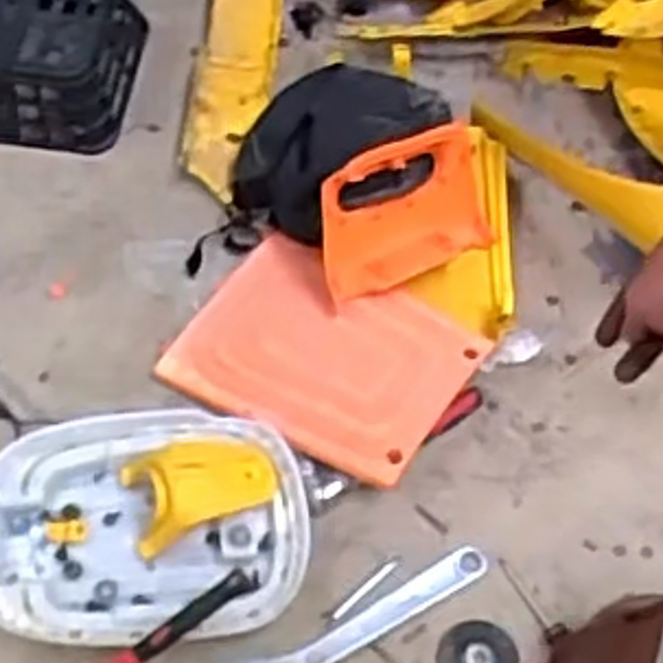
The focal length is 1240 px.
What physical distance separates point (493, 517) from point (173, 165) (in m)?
0.628

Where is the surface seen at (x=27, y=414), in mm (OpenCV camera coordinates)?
(-355, 97, 1448)

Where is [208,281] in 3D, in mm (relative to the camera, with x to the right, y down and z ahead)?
(-153, -63, 1553)

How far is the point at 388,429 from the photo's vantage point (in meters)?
1.396

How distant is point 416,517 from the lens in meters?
1.388

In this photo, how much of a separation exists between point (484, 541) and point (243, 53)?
78.0cm

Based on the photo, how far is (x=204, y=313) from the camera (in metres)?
1.463

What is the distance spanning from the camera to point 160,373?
1472mm

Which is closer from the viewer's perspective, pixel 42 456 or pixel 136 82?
pixel 42 456

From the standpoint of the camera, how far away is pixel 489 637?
1312 millimetres

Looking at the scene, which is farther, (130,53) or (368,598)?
(130,53)

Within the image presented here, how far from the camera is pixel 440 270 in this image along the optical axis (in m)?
1.545

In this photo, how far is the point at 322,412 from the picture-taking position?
4.619ft

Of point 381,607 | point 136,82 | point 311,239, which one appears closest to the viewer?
point 381,607

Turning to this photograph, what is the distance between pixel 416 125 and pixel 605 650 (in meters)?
0.964

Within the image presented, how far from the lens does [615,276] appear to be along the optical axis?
62.63 inches

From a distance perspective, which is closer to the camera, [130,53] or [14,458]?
[14,458]

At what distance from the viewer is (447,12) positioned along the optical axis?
1.755 meters

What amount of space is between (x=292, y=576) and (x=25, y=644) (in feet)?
0.948

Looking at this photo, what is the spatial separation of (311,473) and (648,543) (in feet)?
1.265

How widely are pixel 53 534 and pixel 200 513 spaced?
16.5cm

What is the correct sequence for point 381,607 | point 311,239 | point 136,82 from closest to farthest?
1. point 381,607
2. point 311,239
3. point 136,82

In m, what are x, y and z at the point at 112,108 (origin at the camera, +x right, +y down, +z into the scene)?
(-0.292, -0.298, 1.668)
